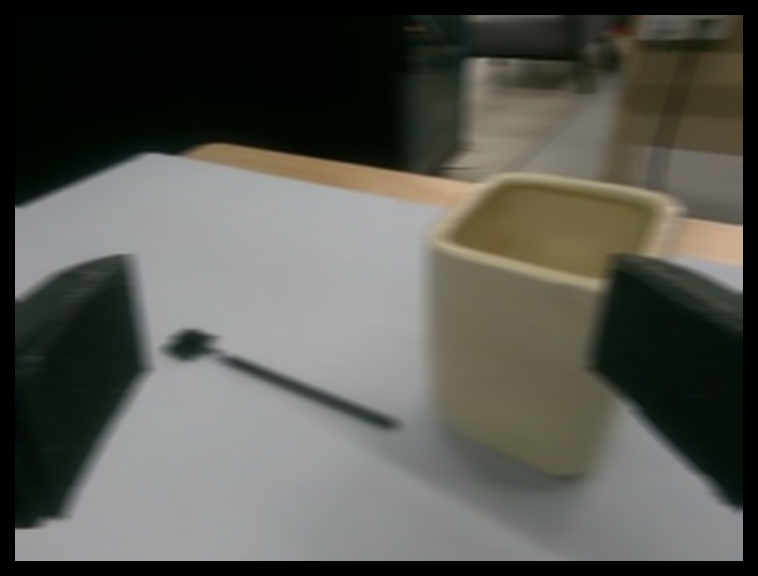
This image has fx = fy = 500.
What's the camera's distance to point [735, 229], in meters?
~0.429 meters
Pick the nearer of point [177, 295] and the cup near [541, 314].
the cup near [541, 314]
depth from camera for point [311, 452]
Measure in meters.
~0.244 meters
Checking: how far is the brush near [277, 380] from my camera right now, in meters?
~0.282 meters
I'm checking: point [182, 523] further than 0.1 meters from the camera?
yes
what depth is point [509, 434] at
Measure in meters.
~0.223 meters
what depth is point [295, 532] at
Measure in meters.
~0.211 meters
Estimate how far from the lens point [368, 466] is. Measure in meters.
~0.236 meters
